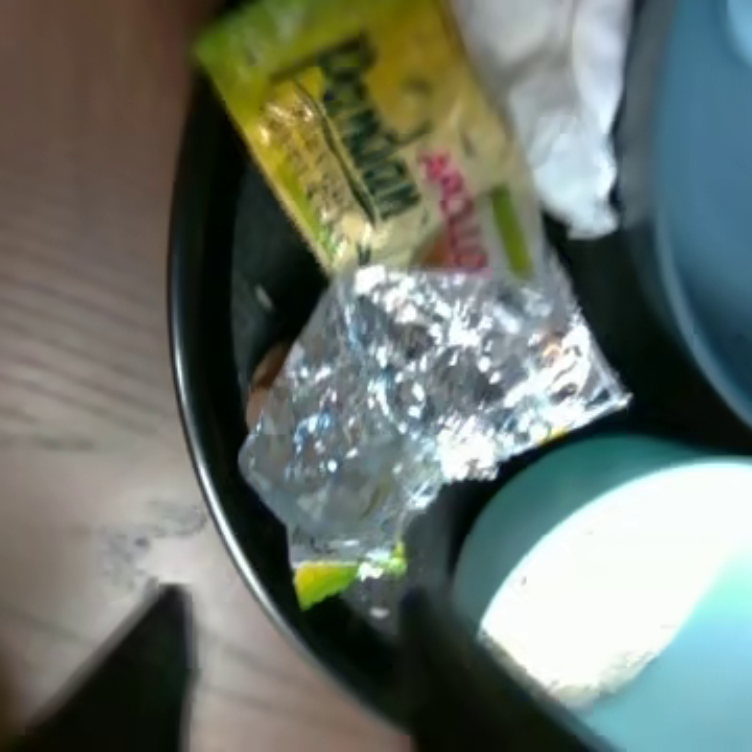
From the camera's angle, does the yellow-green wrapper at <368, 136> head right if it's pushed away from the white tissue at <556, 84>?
no

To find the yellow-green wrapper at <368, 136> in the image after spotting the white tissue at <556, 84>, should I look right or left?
left

